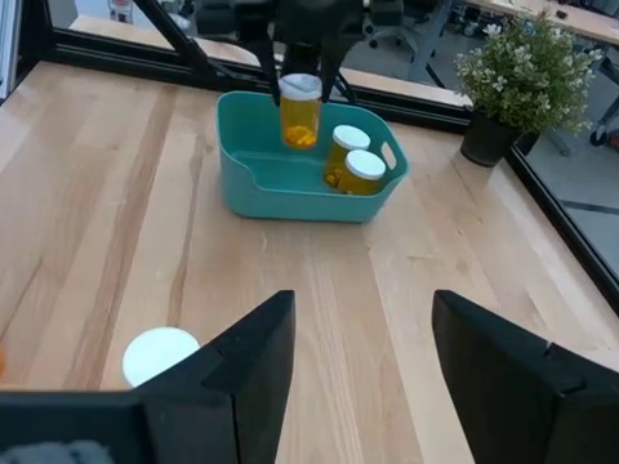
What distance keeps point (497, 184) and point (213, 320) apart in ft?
1.576

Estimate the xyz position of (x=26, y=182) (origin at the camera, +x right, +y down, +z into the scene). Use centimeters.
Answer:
(-27.6, -4.8, 41.5)

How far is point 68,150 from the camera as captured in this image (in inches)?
18.20

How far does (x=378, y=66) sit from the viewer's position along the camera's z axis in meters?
3.026

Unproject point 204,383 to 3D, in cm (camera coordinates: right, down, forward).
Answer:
(-1.5, 2.2, 6.0)

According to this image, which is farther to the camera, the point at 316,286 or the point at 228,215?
the point at 228,215

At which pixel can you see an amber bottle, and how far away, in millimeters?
[299, 110], 413 millimeters

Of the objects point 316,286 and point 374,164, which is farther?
point 374,164

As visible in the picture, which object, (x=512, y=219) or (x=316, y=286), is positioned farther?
(x=512, y=219)

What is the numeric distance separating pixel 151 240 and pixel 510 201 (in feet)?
1.607

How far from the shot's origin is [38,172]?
1.405ft

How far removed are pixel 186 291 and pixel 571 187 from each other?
271.4 centimetres

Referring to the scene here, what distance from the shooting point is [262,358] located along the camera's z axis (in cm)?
7.1

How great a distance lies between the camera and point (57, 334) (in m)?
0.315

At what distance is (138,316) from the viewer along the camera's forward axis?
1.117ft

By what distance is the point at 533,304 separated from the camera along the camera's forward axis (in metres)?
0.454

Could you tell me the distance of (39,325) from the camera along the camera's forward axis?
316 millimetres

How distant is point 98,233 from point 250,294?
151 mm
